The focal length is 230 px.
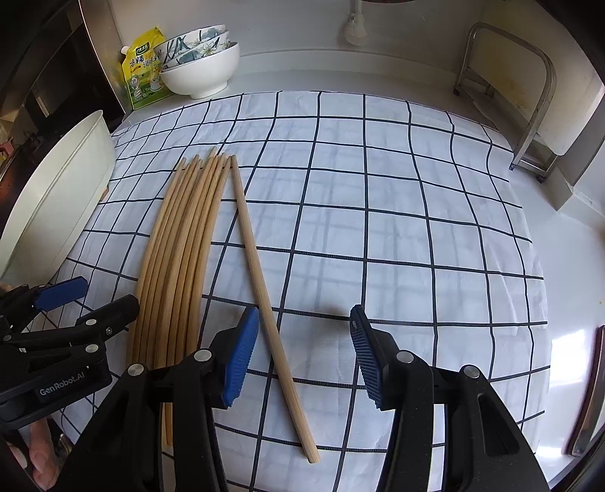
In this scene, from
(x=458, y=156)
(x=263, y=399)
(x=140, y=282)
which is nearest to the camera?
(x=263, y=399)

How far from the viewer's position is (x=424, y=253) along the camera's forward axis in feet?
0.462

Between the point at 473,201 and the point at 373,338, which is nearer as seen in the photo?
the point at 373,338

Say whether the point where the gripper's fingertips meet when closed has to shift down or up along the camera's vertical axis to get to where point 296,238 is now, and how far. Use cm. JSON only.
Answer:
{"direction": "up", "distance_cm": 4.9}

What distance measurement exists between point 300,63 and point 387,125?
0.248m

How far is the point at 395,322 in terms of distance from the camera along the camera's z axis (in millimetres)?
123

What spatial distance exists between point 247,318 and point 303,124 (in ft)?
0.644

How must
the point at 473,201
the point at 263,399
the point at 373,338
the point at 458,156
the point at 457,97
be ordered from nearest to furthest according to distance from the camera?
1. the point at 373,338
2. the point at 263,399
3. the point at 473,201
4. the point at 458,156
5. the point at 457,97

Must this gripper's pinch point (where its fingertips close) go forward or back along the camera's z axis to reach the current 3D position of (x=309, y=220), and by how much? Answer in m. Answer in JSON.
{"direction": "forward", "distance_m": 0.029}

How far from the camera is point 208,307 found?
0.134m

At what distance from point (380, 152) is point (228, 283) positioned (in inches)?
6.63

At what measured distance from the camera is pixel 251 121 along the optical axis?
0.218 m

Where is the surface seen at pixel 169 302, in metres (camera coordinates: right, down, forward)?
(-0.086, 0.029, 0.129)

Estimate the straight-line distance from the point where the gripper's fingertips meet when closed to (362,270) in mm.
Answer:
46

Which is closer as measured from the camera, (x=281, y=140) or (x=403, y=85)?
(x=281, y=140)

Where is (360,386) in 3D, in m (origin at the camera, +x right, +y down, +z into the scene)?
(0.030, 0.070, 0.109)

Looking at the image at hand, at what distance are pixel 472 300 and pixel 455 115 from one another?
0.665 ft

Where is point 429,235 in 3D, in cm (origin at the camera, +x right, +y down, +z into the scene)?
(8.9, -1.6, 14.6)

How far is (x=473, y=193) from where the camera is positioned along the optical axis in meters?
0.162

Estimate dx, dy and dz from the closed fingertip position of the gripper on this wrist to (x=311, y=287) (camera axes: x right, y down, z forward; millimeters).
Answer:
(3, -19, 8)

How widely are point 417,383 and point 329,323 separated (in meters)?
0.071

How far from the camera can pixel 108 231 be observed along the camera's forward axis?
170 millimetres

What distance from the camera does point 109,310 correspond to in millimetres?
98

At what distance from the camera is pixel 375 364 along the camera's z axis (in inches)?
2.94

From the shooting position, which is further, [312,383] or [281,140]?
[281,140]

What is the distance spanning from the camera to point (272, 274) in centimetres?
14.2

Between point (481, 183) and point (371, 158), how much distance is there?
115 millimetres
